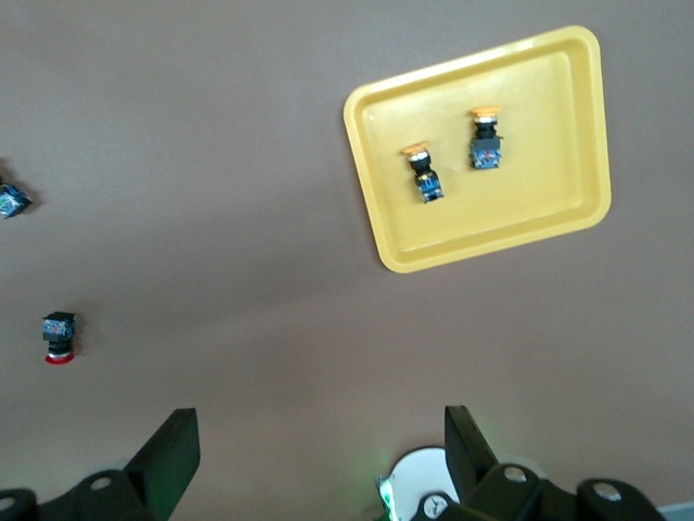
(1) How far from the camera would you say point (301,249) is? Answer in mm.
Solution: 633 mm
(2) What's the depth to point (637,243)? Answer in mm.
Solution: 628 mm
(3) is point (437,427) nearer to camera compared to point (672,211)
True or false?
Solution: false
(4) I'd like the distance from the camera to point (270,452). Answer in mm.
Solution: 751 mm
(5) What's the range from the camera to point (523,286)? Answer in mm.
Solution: 650 mm
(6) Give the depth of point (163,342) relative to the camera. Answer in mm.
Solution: 683 mm
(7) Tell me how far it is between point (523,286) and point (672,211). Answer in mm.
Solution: 238 mm
